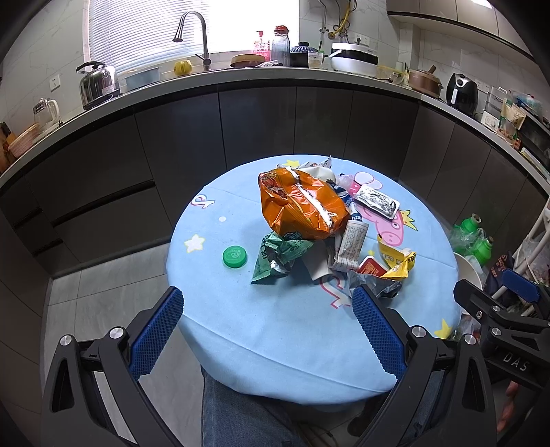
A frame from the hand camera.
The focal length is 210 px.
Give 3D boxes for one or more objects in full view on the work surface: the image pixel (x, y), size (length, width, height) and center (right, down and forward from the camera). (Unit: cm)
1. green foil wrapper: [277, 254], [7.6, 2.5, 7.1], [0.7, 4.7, 27.1] cm

